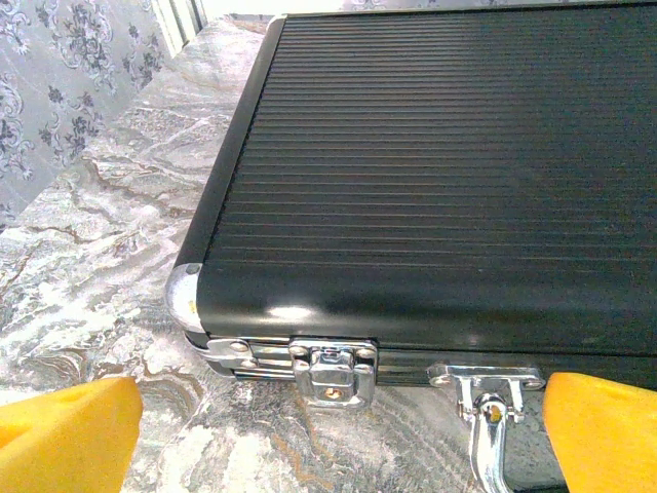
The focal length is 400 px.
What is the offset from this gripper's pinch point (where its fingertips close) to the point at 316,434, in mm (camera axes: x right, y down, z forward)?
(-8, 35, 57)

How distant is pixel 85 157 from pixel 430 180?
0.245m

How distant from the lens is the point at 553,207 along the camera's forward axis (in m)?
0.126

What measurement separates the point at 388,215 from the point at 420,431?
82 mm

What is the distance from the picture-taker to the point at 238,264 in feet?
0.393

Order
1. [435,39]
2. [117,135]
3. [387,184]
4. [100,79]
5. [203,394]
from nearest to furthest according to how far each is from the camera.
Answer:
[387,184] → [203,394] → [435,39] → [117,135] → [100,79]

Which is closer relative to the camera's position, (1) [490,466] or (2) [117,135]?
(1) [490,466]

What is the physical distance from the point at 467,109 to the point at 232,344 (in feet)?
0.416

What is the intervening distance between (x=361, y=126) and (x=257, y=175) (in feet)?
0.153

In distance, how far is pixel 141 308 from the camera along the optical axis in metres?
0.191

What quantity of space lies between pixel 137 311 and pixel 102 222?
73 millimetres

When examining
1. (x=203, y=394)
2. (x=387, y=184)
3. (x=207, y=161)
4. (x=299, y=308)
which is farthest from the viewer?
(x=207, y=161)

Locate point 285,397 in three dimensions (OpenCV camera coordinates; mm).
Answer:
(-19, 60, 159)

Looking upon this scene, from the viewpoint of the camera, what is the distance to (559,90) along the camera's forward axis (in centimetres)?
16.6

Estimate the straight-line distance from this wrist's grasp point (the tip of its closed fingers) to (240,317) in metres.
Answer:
0.039

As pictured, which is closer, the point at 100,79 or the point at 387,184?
the point at 387,184

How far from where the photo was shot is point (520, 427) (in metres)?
0.146

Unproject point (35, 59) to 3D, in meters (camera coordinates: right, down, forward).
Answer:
(-0.217, -0.137, 0.291)

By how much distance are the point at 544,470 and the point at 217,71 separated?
349 millimetres

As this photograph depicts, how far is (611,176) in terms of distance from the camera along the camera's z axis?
13.3 centimetres

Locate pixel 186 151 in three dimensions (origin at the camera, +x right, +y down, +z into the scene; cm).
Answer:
(-9.9, -6.4, 26.9)

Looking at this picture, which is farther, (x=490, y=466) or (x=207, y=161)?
(x=207, y=161)

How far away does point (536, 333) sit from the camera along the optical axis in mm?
110

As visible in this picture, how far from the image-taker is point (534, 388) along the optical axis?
13.3 cm

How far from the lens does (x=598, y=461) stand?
75mm

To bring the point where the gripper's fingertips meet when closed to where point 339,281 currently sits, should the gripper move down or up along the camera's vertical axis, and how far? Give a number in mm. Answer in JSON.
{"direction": "up", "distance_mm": 25}

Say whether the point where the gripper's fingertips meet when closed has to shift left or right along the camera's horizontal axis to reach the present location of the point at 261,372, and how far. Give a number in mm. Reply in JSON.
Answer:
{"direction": "left", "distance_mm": 28}
